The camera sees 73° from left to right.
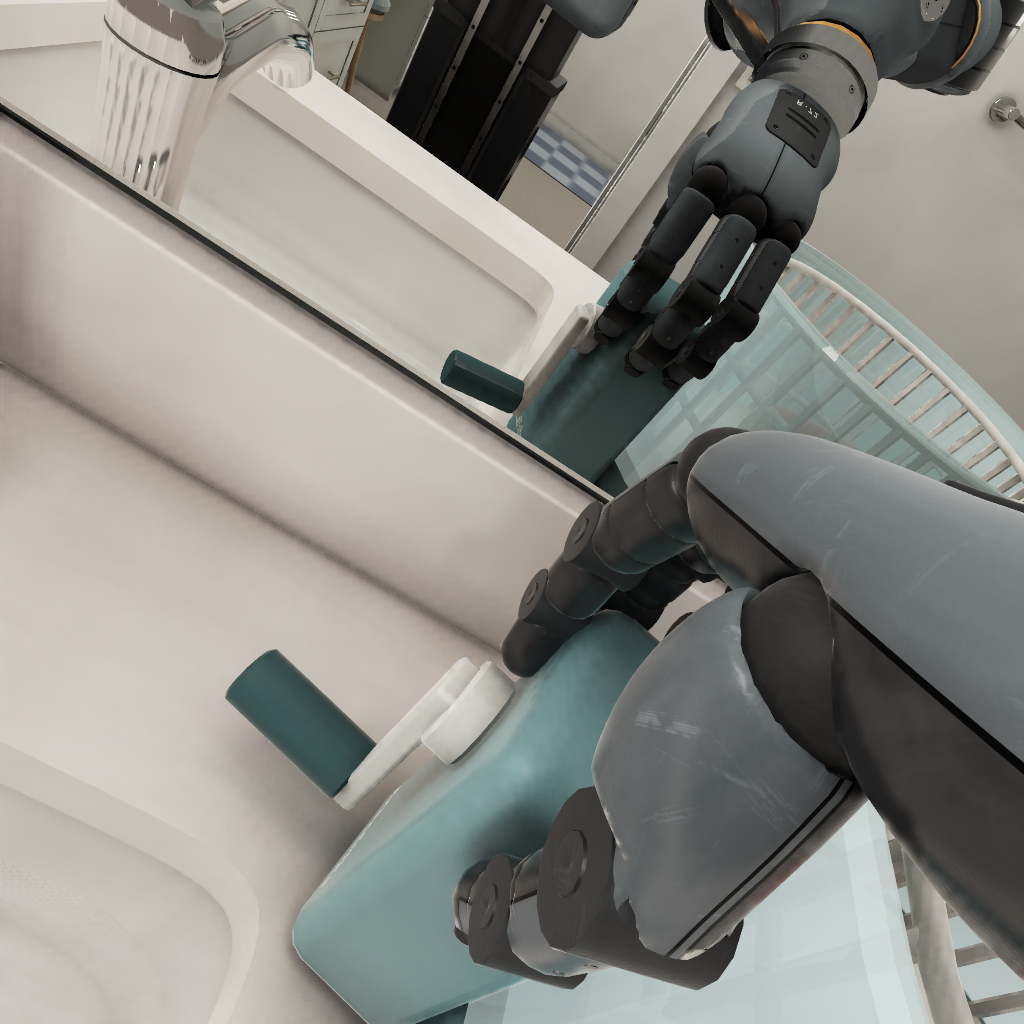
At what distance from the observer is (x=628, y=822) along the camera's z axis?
0.297 ft

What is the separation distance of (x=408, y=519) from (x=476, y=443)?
0.172 feet

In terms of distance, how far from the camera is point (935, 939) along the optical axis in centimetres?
12.2

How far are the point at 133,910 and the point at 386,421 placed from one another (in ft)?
0.740

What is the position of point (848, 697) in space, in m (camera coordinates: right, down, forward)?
(0.034, 0.019, 0.071)

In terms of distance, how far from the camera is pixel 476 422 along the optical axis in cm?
29.8

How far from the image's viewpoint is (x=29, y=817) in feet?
0.856

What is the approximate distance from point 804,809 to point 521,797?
0.239 feet

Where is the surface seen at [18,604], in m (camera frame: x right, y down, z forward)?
(-0.178, 0.033, 0.251)

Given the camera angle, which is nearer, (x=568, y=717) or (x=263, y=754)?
(x=568, y=717)

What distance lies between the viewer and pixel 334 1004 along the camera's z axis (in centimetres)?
22.6

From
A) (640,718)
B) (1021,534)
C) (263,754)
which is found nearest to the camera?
(1021,534)

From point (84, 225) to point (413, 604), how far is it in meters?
0.209

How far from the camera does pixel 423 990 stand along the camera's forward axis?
0.634 feet

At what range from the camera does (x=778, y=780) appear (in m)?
0.079

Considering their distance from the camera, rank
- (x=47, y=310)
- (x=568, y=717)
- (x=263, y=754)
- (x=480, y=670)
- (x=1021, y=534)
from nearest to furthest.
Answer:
(x=1021, y=534) → (x=568, y=717) → (x=480, y=670) → (x=263, y=754) → (x=47, y=310)

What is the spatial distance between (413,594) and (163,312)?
164mm

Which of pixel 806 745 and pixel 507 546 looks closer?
pixel 806 745

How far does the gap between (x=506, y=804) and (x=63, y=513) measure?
9.25 inches

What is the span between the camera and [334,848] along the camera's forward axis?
0.256 metres

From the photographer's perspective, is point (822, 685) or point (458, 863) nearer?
point (822, 685)

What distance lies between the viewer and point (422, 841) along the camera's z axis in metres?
0.166

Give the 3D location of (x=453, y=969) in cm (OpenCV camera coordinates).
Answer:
(-1.5, 11.9, 18.1)
